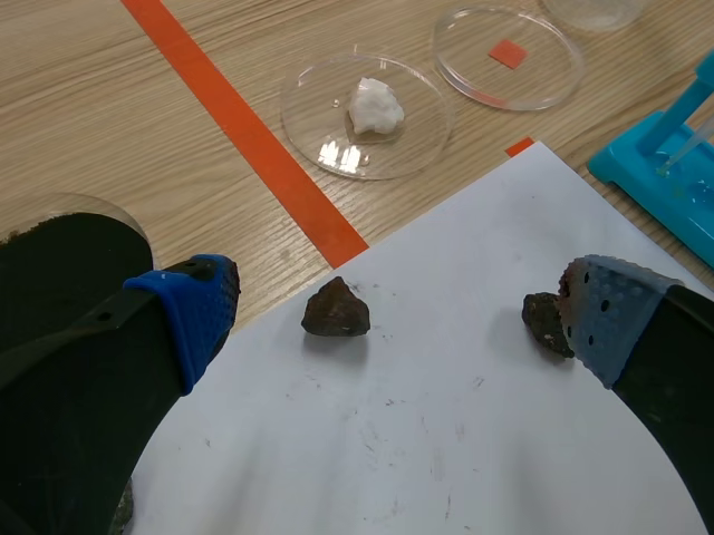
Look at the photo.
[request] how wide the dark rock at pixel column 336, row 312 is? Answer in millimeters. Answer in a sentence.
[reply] The dark rock at pixel column 336, row 312 is approximately 22mm in width.
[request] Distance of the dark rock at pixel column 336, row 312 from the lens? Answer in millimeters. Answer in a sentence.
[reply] The camera sees the dark rock at pixel column 336, row 312 at a depth of 164mm.
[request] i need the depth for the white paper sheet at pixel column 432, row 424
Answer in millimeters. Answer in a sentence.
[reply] Measured from the camera, the white paper sheet at pixel column 432, row 424 is 164mm away.
